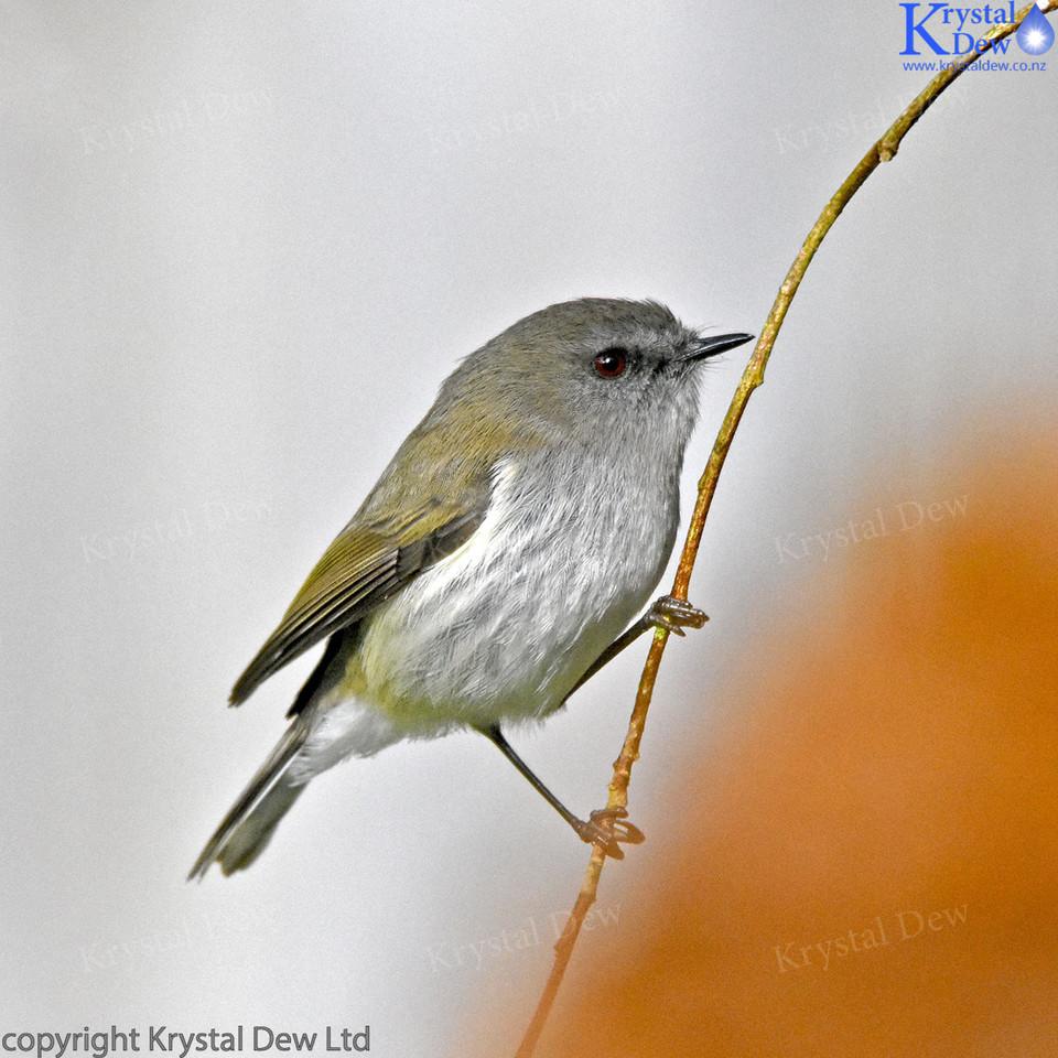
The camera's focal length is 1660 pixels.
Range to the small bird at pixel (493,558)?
around 0.20 meters
